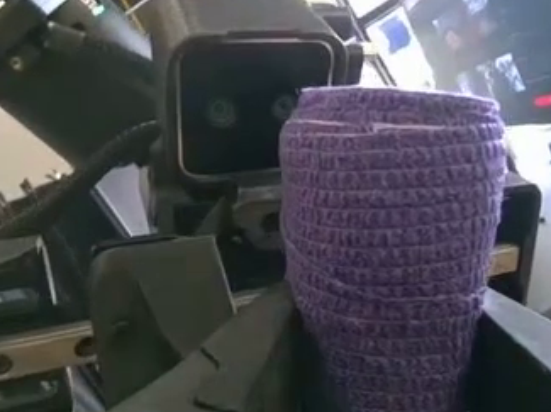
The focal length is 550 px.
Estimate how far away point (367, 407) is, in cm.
8.9
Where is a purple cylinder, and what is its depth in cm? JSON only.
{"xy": [392, 151], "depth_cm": 8.0}
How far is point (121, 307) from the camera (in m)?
0.129
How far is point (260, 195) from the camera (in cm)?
17.0
